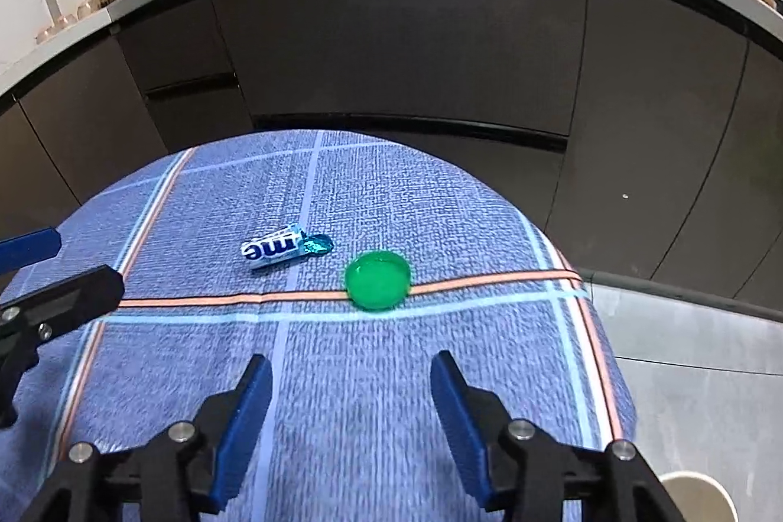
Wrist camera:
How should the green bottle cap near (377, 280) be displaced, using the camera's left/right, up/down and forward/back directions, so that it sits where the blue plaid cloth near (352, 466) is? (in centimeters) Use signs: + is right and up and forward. [-1.4, -8.0, -5.9]
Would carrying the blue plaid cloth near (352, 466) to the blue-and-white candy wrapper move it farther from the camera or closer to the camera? farther
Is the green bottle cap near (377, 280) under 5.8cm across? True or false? true
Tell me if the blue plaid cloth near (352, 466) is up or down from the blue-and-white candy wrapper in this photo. down
